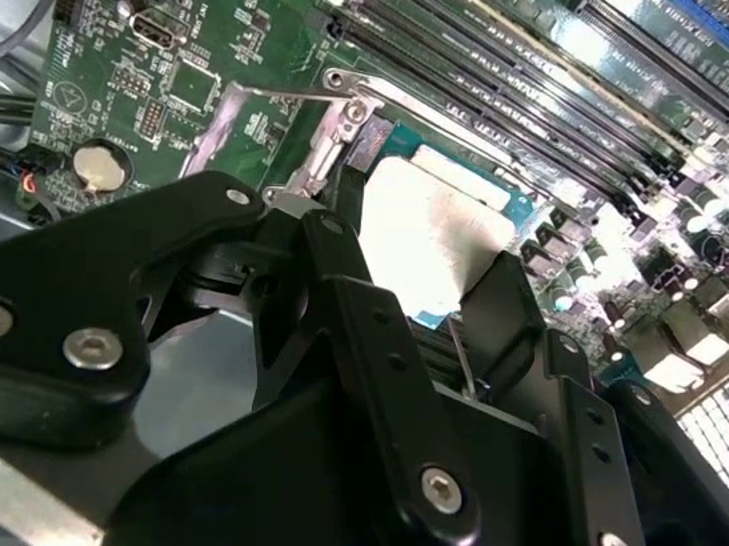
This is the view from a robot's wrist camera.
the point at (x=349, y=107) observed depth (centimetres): 19.7
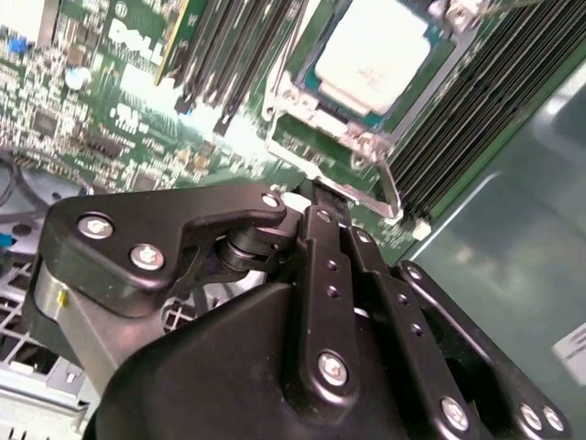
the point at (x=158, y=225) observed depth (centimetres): 8.3
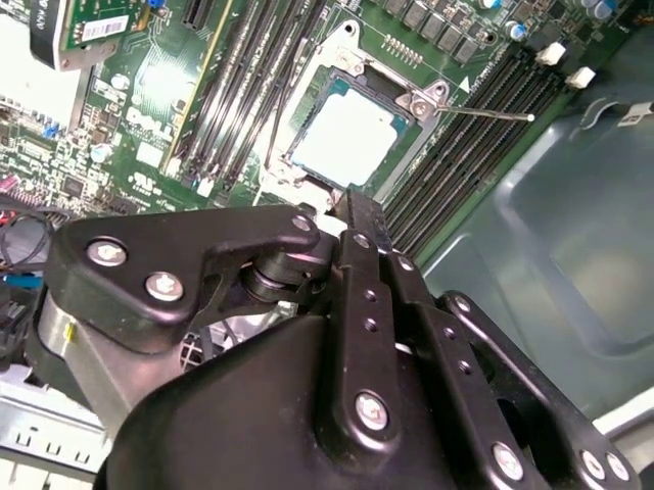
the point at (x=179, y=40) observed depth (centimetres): 20.5
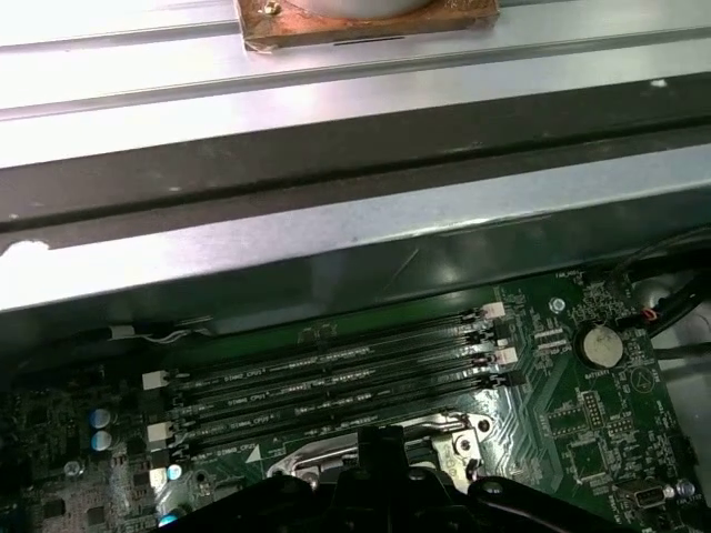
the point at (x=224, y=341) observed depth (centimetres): 20.1
